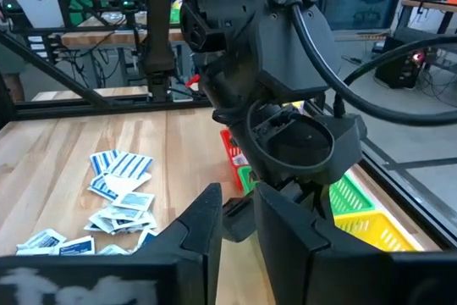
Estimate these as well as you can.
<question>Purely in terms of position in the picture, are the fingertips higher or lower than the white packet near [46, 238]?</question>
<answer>The fingertips are higher in the picture.</answer>
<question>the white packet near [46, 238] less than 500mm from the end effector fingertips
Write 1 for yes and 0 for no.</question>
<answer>1</answer>
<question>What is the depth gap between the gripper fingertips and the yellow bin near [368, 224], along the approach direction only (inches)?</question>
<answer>Close to 7.4in.</answer>
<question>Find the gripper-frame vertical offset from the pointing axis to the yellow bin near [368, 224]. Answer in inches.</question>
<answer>Move the gripper 5.8in down.</answer>
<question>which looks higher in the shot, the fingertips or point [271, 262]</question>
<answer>The fingertips are higher in the shot.</answer>
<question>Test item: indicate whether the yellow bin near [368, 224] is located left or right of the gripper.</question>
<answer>Pretty sure it's right.</answer>
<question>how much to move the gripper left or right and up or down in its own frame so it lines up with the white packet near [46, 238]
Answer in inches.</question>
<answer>You'd move 9.4in left and 7.1in down.</answer>
